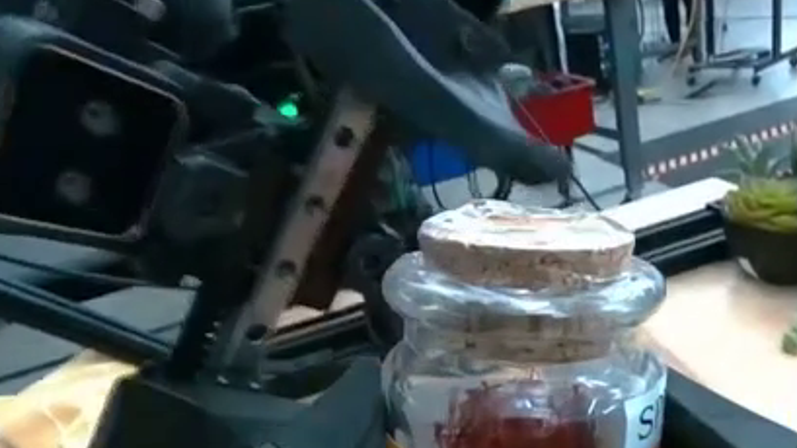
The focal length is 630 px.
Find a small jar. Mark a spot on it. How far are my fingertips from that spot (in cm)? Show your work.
Where the fingertips would meet: at (517, 389), depth ~ 10.9 cm
Small jar: at (523, 376), depth ~ 8.0 cm
Ahead = object depth - fingertip depth = 8.0 - 10.9 = -2.9 cm
Right of the fingertips ~ -0.2 cm
Down from the fingertips ~ -0.6 cm
Total distance = sqrt(ahead**2 + right**2 + down**2) = sqrt((-2.9)**2 + (-0.2)**2 + (-0.6)**2) = 3.0 cm
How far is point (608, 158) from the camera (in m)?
3.523
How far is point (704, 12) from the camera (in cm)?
493.3
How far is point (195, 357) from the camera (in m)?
0.182
